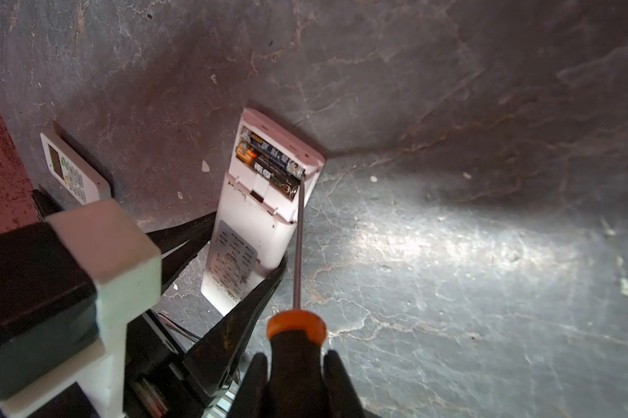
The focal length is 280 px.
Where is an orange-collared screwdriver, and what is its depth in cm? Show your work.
Pixel: (296, 329)
Endpoints: (269, 320), (321, 319)
Size in the image = √((321 − 269)² + (320 − 319)²) = 52 px
True size ≈ 1.6 cm
Distance from the camera = focal length × true size ÷ size in the image = 280 × 1.6 ÷ 52 = 8.6 cm
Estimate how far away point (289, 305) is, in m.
0.204
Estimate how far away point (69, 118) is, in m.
0.319
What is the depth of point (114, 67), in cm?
23.2
